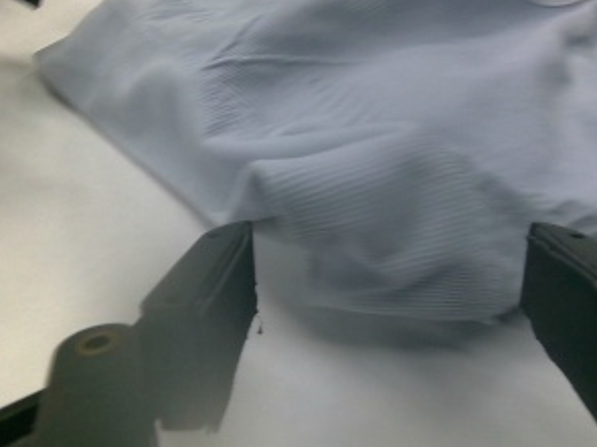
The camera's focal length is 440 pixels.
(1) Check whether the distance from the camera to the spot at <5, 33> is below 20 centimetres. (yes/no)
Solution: no
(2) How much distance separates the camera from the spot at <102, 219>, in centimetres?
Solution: about 19.2 centimetres
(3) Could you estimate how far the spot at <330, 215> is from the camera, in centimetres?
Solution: about 10.8 centimetres
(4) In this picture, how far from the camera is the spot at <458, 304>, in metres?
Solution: about 0.125 metres
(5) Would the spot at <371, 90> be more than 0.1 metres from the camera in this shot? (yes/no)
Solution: yes
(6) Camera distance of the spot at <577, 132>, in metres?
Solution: about 0.172 metres
